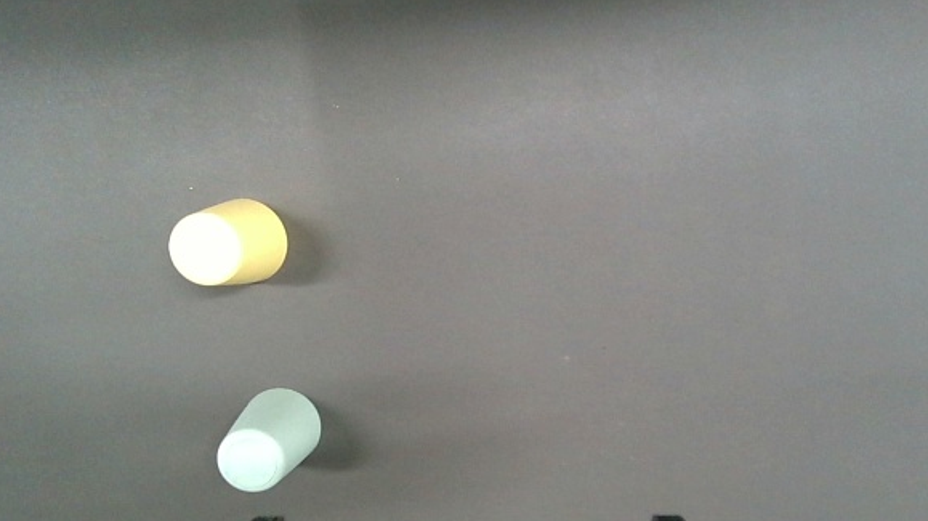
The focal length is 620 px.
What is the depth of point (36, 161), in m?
0.540
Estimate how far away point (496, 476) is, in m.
0.611
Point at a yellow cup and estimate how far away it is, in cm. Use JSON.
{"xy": [231, 244], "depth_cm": 47.9}
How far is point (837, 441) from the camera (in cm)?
61.4
